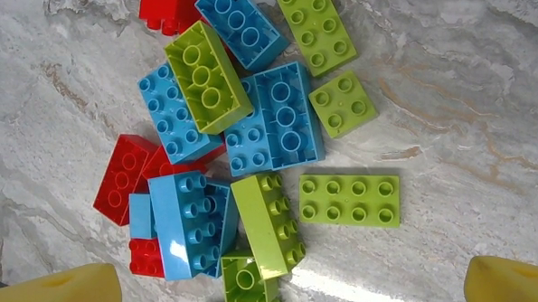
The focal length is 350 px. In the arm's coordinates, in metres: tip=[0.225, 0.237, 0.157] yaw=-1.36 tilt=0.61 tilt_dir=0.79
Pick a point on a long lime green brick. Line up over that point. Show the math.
Long lime green brick: at (216, 97)
Where the gripper would land: (369, 211)
Gap right in the image ≈ -0.089 m
Gap up in the image ≈ 0.073 m
Image right, in the arm's axes = (cos(yaw), sin(yaw)) = (cos(-1.36), sin(-1.36)) = (0.209, -0.978)
Image up, in the arm's axes = (-sin(yaw), cos(yaw)) = (0.978, 0.209)
Move = gap right × image right + gap up × image up = -0.089 × (0.209, -0.978) + 0.073 × (0.978, 0.209) = (0.053, 0.102) m
New position = tip + move = (0.225, 0.237) + (0.053, 0.102) = (0.278, 0.339) m
Length of the move = √(0.053² + 0.102²) = 0.115 m
Lined up to begin with (within 0.02 m)? 0.115 ≥ 0.02, so no
